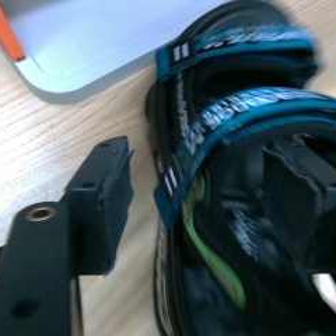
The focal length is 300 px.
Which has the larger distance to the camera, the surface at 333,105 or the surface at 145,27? the surface at 145,27
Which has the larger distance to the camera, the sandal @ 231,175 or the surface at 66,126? the surface at 66,126
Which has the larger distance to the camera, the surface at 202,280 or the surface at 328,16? the surface at 328,16
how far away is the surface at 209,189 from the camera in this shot 97 mm
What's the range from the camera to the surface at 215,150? 96 mm
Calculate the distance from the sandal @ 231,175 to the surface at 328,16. 206 mm
